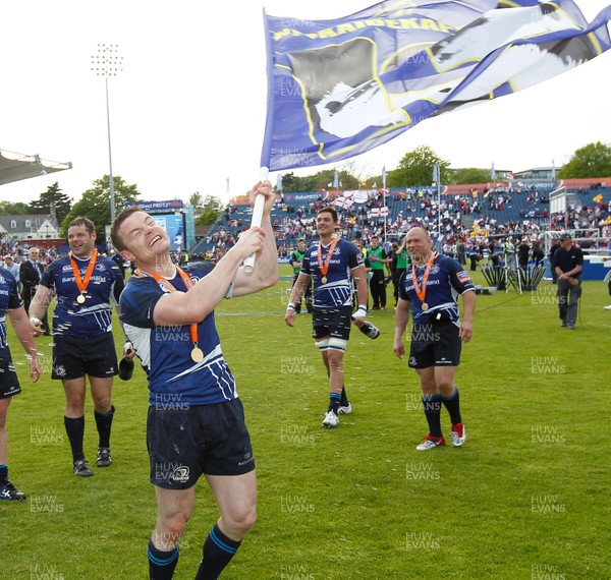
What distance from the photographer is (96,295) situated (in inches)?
266

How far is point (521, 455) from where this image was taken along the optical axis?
6930 mm

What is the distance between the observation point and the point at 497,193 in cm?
7381

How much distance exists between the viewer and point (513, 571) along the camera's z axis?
454 centimetres

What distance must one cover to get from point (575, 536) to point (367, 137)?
3283 millimetres

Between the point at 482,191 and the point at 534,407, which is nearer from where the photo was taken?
the point at 534,407

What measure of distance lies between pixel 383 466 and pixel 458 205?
68.3 m

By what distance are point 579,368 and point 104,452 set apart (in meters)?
7.85

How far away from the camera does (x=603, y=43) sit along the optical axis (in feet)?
16.0

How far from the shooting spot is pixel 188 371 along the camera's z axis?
365 centimetres

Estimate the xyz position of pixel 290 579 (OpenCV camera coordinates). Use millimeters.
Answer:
(-98, 1917, 4523)

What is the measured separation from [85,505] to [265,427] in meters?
2.74

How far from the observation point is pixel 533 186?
7650cm

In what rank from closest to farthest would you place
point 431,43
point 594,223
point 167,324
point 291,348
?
point 167,324, point 431,43, point 291,348, point 594,223

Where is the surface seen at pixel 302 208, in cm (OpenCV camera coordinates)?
(-27, -883, 7369)

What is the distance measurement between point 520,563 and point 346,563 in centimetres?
118

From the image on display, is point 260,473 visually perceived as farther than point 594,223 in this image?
No

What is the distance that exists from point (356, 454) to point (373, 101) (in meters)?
3.84

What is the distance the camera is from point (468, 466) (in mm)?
6652

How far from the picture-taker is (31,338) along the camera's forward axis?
639 centimetres

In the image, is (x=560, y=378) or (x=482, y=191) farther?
(x=482, y=191)

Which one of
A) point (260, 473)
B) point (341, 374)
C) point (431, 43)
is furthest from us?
point (341, 374)

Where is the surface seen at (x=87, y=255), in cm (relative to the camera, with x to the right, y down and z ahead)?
(-218, -34, 682)
